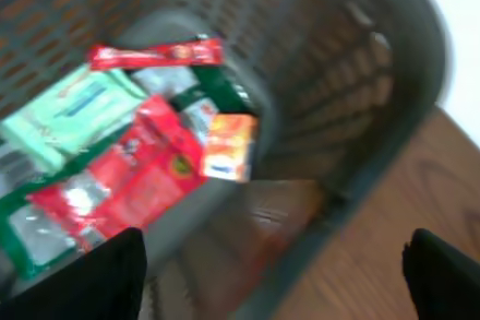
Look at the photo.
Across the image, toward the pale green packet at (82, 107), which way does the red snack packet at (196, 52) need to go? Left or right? Left.
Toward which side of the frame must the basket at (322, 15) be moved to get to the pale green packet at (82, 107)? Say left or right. Left.
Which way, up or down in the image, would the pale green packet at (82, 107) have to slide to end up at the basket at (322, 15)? Up.
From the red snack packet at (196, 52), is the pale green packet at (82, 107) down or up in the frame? Down.
